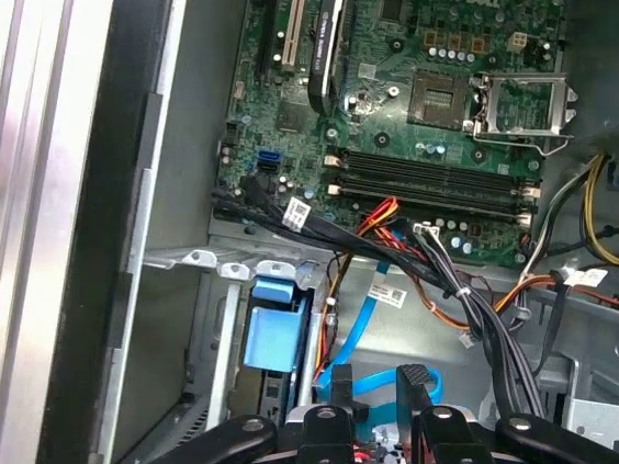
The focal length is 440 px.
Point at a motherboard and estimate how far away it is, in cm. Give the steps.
Pixel: (379, 53)
Opposite edges: (238, 57), (562, 116)
Apparent size = sqrt((562 - 238)**2 + (116 - 57)**2) = 329 px
Real size ~ 24.6 cm
Distance = focal length * real size / apparent size = 440 * 24.6 / 329 = 32.9 cm
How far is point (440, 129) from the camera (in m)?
0.34
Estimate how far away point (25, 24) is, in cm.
35.6
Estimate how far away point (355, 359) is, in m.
0.35
